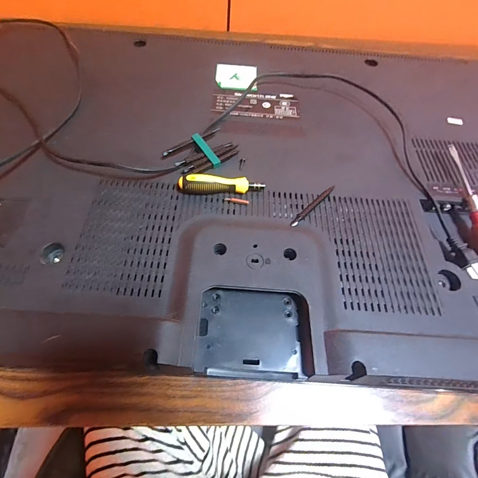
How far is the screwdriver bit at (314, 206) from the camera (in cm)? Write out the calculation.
Opposite edges: (290, 226), (334, 186)
True span ≈ 6.7 cm
Span in the image = √((334 - 290)² + (226 - 186)²) = 59 px
Focal length ≈ 290 px
Distance from the camera = focal length · true span / span in the image = 290 · 6.7 / 59 = 32.9 cm
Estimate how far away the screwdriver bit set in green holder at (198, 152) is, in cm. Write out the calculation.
Opposite edges: (162, 159), (218, 128)
True span ≈ 7.7 cm
Span in the image = √((218 - 162)² + (159 - 128)²) = 64 px
Distance from the camera = focal length · true span / span in the image = 290 · 7.7 / 64 = 34.9 cm
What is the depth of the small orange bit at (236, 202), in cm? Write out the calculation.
Opposite edges: (224, 199), (249, 203)
True span ≈ 2.9 cm
Span in the image = √((249 - 224)² + (203 - 199)²) = 25 px
Distance from the camera = focal length · true span / span in the image = 290 · 2.9 / 25 = 33.6 cm
